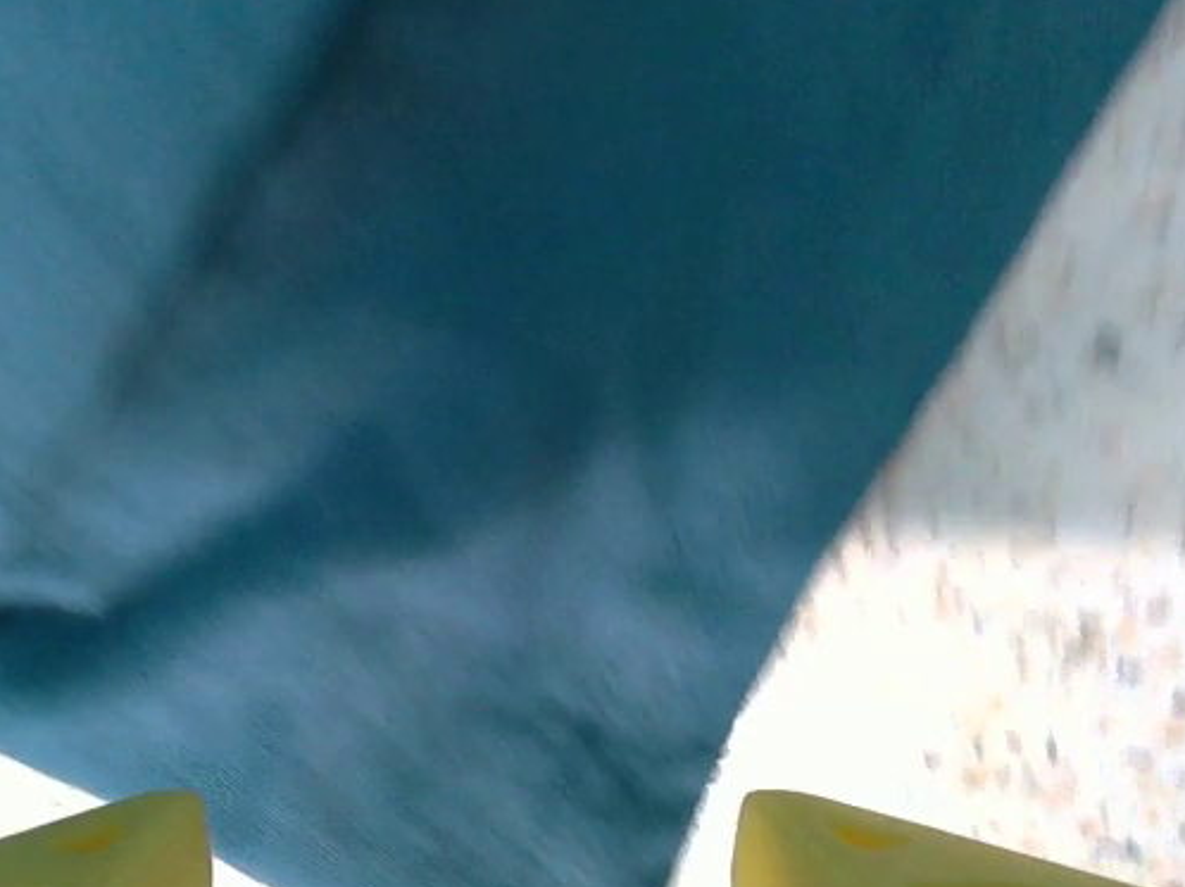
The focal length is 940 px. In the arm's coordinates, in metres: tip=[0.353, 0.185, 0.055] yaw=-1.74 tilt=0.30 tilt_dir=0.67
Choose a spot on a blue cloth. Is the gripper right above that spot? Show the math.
Blue cloth: pixel (317, 369)
Where the gripper would land: (536, 653)
Gap right in the picture: about -0.031 m
Gap up in the picture: about 0.040 m
Picture right, in the arm's axes = (cos(yaw), sin(yaw)) = (cos(-1.74), sin(-1.74)) = (-0.168, -0.986)
Picture up, in the arm's axes = (-sin(yaw), cos(yaw)) = (0.986, -0.168)
Move = gap right * picture right + gap up * picture up = -0.031 * (-0.168, -0.986) + 0.040 * (0.986, -0.168) = (0.045, 0.024) m
New position = tip + move = (0.353, 0.185) + (0.045, 0.024) = (0.398, 0.209) m
Distance to move = sqrt(0.045^2 + 0.024^2) = 0.051 m
Lined up (within 0.02 m)? 0.051 >= 0.02, so no
